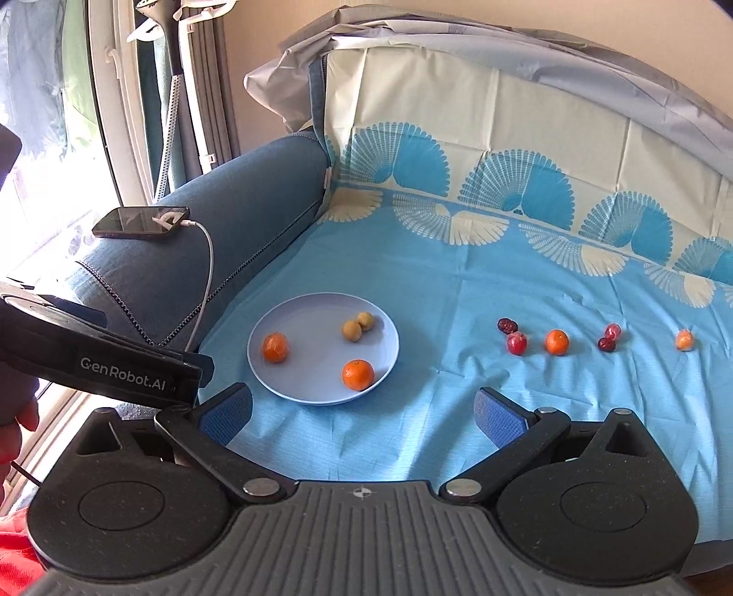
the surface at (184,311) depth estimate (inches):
17.2
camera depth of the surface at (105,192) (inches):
36.2
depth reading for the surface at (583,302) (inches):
20.8
